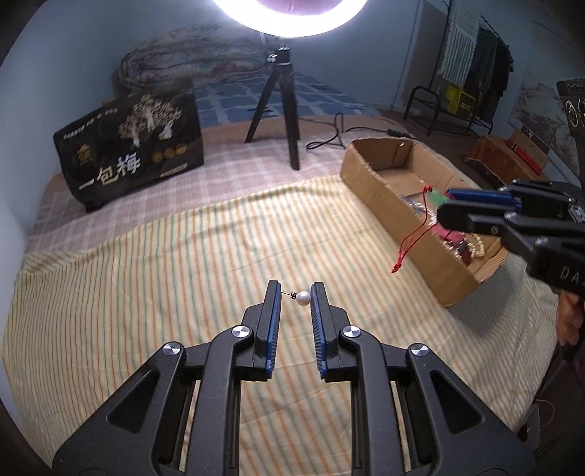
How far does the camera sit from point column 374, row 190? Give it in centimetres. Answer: 26.7 centimetres.
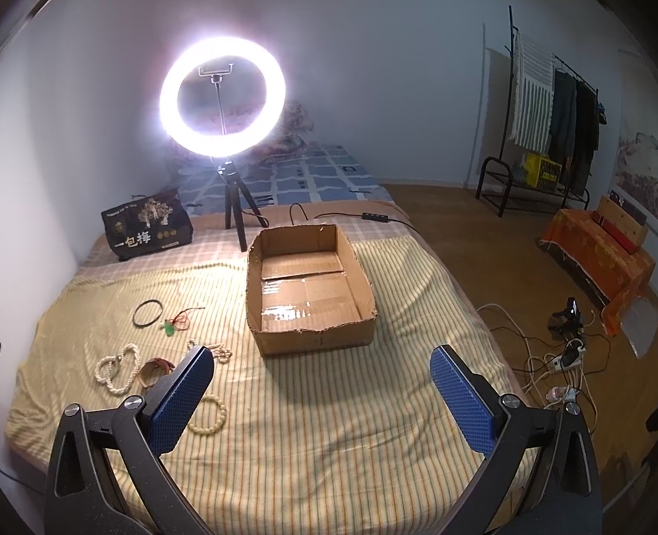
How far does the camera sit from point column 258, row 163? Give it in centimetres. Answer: 120.5 centimetres.
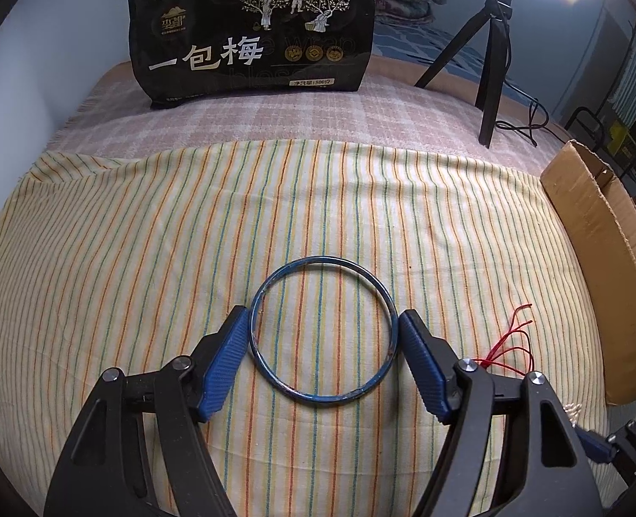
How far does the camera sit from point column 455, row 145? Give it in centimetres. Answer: 20.3 centimetres.
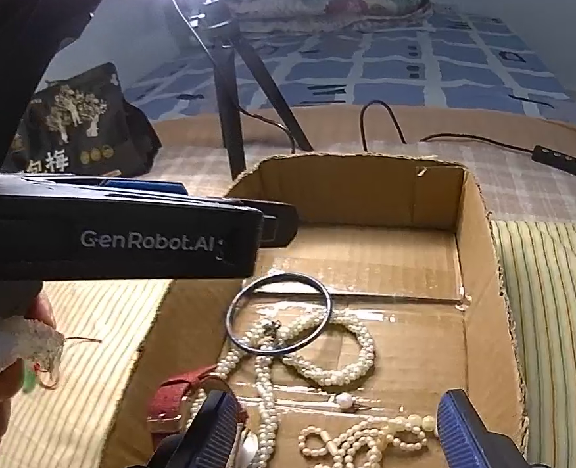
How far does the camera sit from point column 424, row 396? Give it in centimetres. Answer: 20.3 centimetres.
